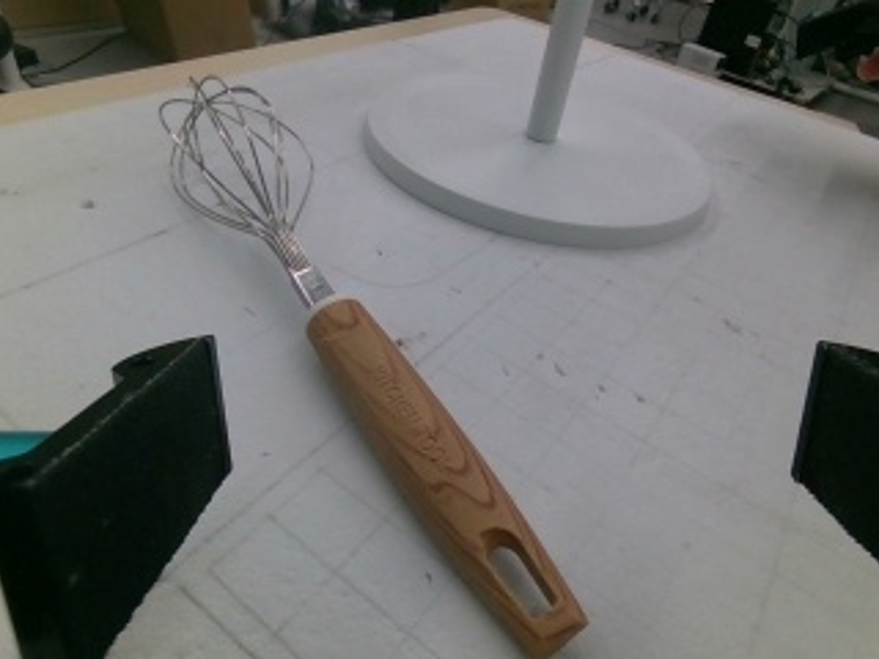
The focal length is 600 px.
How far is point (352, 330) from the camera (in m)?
0.190
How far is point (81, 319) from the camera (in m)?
0.204
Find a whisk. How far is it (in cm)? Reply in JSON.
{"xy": [243, 157], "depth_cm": 31.0}
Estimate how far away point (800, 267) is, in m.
0.312
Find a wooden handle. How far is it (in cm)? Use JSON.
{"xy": [449, 484], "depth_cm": 15.7}
